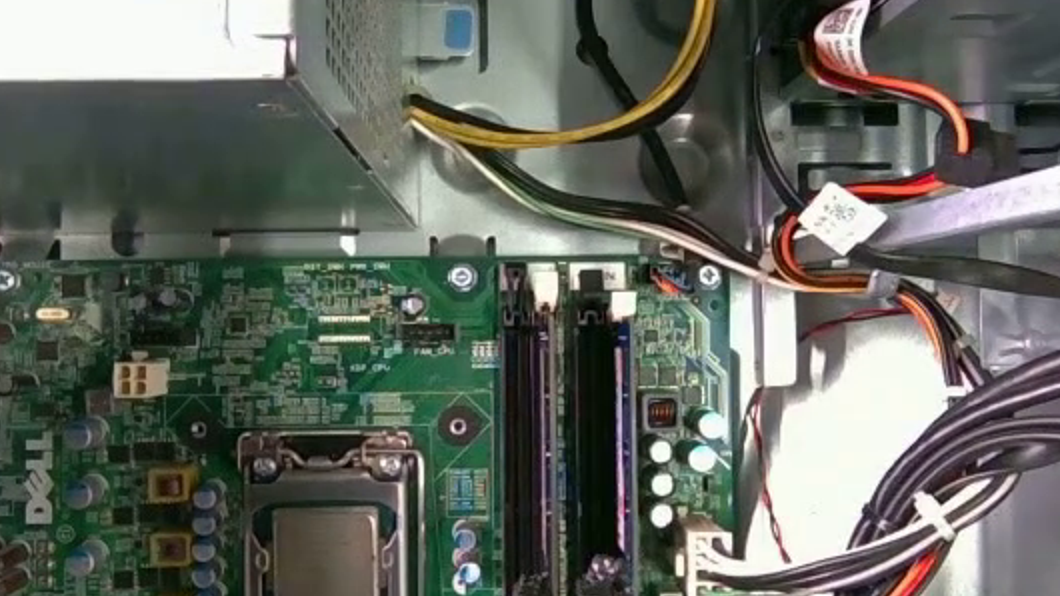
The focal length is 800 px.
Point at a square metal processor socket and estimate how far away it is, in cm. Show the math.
Position in the image: (325, 547)
Endpoints: (272, 566), (378, 563)
Size in pixels = √((378 − 272)² + (566 − 563)²) = 106 px
Real size ≈ 3.0 cm
Depth = focal length × real size ÷ size in pixels = 800 × 3.0 ÷ 106 = 22.6 cm
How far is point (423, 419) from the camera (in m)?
0.231
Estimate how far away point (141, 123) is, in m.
0.111
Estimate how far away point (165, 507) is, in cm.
22.7
